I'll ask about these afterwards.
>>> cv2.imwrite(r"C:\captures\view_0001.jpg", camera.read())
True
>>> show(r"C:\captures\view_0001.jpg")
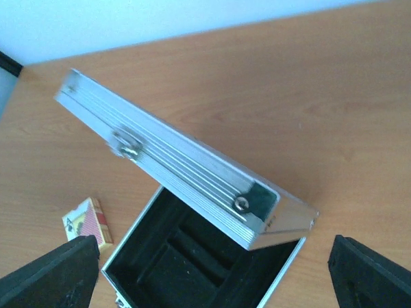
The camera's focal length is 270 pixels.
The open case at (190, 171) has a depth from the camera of 5.9 in.
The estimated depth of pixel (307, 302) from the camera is 12.0 in.
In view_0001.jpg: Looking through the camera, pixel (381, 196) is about 12.4 in away.
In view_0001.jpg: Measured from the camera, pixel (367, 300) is 3.0 in away.
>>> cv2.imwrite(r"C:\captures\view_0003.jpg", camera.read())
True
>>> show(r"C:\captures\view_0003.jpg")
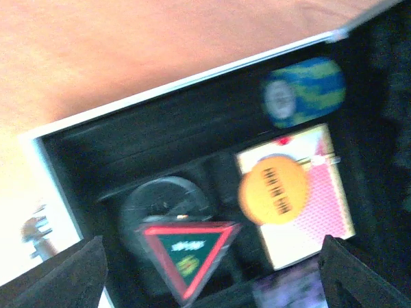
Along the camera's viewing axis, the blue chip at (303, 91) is 6.7 in out.
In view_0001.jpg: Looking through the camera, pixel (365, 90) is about 14.5 in away.
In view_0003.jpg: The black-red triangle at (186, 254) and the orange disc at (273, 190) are 3.0 in apart.
